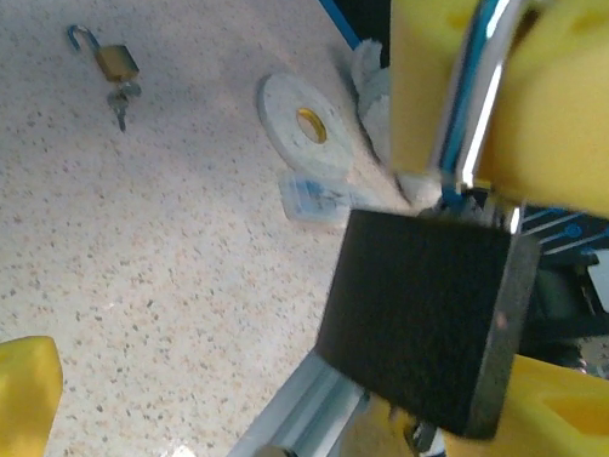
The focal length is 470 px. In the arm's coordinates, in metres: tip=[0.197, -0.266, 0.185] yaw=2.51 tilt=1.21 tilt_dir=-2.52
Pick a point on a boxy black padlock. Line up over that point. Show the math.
Boxy black padlock: at (426, 320)
Where the gripper would land: (244, 365)
Gap right in the picture: about -0.003 m
Gap up in the picture: about -0.003 m
Picture right, in the arm's axes = (cos(yaw), sin(yaw)) = (cos(2.51), sin(2.51)) = (-0.807, 0.590)
Picture up, in the arm's axes = (-sin(yaw), cos(yaw)) = (-0.590, -0.807)
Move = gap right * picture right + gap up * picture up = -0.003 * (-0.807, 0.590) + (-0.003) * (-0.590, -0.807) = (0.004, 0.001) m
Target = tip + move = (0.197, -0.266) + (0.004, 0.001) = (0.201, -0.265) m
Distance to move = sqrt(0.004^2 + 0.001^2) = 0.004 m
Already lined up (within 0.02 m)? 0.004 < 0.02, so yes
